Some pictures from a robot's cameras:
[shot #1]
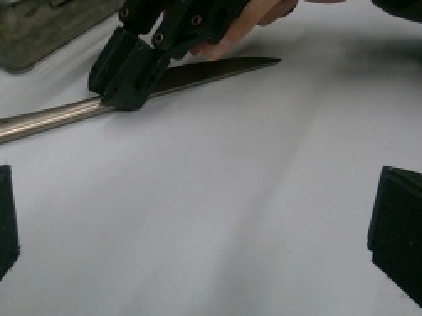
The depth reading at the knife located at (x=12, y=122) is 18.4 centimeters.
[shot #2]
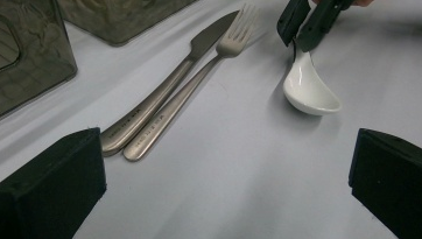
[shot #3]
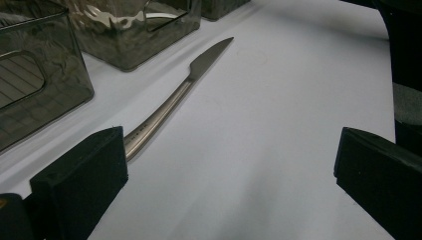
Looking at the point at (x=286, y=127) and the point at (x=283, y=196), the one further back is the point at (x=286, y=127).
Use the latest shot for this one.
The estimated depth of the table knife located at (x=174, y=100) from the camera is 20.7 centimeters.
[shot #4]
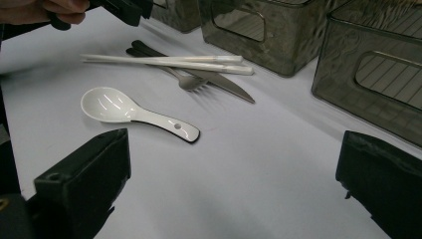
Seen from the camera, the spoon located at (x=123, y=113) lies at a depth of 23.2 centimeters.
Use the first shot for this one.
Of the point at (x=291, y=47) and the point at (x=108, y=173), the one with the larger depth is the point at (x=291, y=47).
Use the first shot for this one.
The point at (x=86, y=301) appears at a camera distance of 13.8 centimeters.
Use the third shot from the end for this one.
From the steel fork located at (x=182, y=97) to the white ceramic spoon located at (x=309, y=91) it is 10.7 centimeters.
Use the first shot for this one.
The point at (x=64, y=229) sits 15.6 centimeters from the camera.
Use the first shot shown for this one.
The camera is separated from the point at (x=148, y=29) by 21.8 centimeters.
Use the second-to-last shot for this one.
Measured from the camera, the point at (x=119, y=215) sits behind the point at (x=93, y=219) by 6.6 centimeters.
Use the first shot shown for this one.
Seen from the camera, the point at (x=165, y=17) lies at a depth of 18.6 centimeters.
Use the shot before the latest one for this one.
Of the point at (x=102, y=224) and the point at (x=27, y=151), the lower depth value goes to the point at (x=102, y=224).
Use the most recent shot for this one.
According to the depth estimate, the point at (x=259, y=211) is 14.7 centimeters from the camera.
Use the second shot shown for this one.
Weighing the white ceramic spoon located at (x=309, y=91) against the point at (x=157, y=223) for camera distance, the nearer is the point at (x=157, y=223).
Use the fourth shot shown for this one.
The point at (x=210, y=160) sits 18.0 centimeters from the camera.
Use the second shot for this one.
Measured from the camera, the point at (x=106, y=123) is 17.1 centimeters away.
